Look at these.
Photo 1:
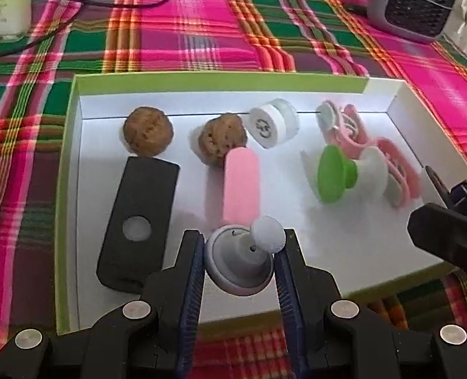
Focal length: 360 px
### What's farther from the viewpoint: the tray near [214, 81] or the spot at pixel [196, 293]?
The tray near [214, 81].

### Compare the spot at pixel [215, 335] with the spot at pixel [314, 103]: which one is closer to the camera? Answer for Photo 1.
The spot at pixel [215, 335].

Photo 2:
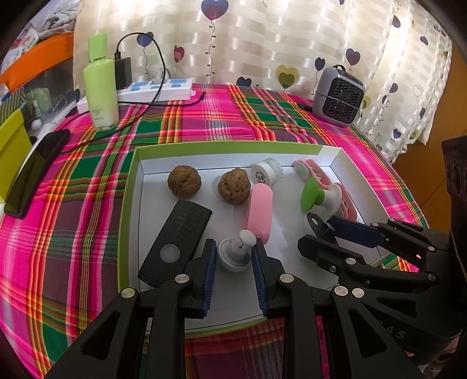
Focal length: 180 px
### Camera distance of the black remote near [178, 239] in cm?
10.7 cm.

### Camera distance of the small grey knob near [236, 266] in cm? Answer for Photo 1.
10.7 cm.

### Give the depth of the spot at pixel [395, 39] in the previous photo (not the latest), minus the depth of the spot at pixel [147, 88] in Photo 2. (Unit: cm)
12.7 cm.

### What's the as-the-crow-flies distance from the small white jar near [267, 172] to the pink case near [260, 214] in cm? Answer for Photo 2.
4.4 cm.

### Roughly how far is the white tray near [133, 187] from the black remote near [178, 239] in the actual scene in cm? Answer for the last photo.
5.9 cm.

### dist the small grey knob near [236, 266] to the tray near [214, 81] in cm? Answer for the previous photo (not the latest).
13.8 cm.

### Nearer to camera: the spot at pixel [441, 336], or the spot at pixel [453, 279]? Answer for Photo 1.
The spot at pixel [441, 336].

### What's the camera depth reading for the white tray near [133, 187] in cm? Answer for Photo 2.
12.5 cm.

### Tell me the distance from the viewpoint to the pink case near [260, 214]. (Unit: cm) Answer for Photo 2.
13.0 cm.

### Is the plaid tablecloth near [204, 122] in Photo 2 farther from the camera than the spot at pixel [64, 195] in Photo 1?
Yes.

